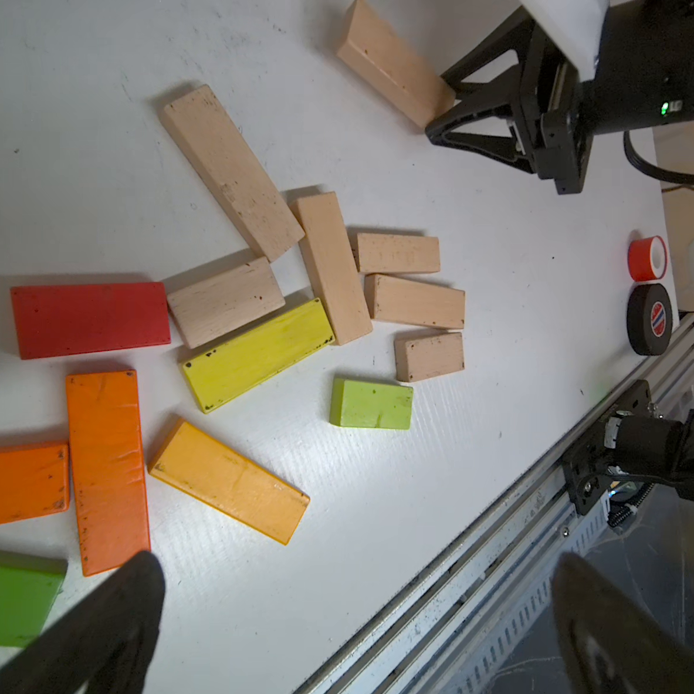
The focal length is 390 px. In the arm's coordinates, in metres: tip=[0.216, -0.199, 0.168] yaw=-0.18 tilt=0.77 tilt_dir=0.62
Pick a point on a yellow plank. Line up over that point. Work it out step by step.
Yellow plank: at (197, 465)
Where the gripper would land: (212, 465)
Offset right in the picture ≈ -0.007 m
Offset up in the picture ≈ 0.001 m
Picture right, in the arm's axes = (cos(yaw), sin(yaw)) = (cos(-0.18), sin(-0.18)) = (0.984, -0.179)
Picture up, in the arm's axes = (-sin(yaw), cos(yaw)) = (0.179, 0.984)
Move = offset right · picture right + offset up · picture up = -0.007 · (0.984, -0.179) + 0.001 · (0.179, 0.984) = (-0.007, 0.002) m
Goal = tip + move = (0.216, -0.199) + (-0.007, 0.002) = (0.209, -0.197) m
Length of the move = √((-0.007)² + 0.002²) = 0.007 m
Lined up before the move (within 0.02 m)? 0.007 < 0.02, so yes
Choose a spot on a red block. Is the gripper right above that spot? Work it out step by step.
Red block: at (104, 316)
Where the gripper would land: (212, 465)
Offset right in the picture ≈ -0.051 m
Offset up in the picture ≈ 0.071 m
Picture right, in the arm's axes = (cos(yaw), sin(yaw)) = (cos(-0.18), sin(-0.18)) = (0.984, -0.179)
Picture up, in the arm's axes = (-sin(yaw), cos(yaw)) = (0.179, 0.984)
Move = offset right · picture right + offset up · picture up = -0.051 · (0.984, -0.179) + 0.071 · (0.179, 0.984) = (-0.037, 0.079) m
Goal = tip + move = (0.216, -0.199) + (-0.037, 0.079) = (0.179, -0.120) m
Length of the move = √((-0.037)² + 0.079²) = 0.087 m
Lined up (within 0.02 m)? 0.087 ≥ 0.02, so no
